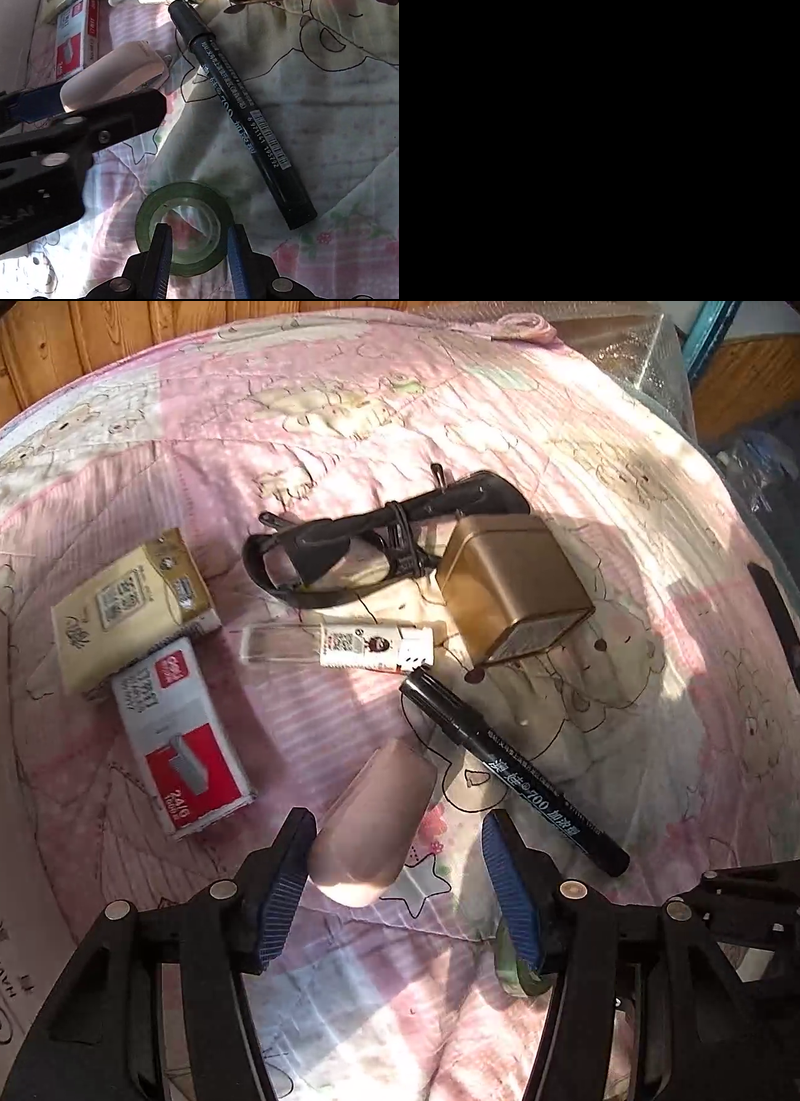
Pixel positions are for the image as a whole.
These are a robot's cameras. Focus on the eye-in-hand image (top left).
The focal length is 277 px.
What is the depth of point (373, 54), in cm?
10.1
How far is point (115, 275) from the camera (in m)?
0.16
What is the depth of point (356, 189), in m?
0.10
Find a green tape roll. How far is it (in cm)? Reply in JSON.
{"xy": [183, 226], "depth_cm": 14.2}
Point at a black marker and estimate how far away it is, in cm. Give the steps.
Location: (239, 115)
Edges: (230, 118), (255, 104)
Size in the image = sqrt((255 - 230)^2 + (118 - 104)^2) = 29 px
Real size ≈ 1.3 cm
Distance = focal length * real size / size in the image = 277 * 1.3 / 29 = 12.4 cm
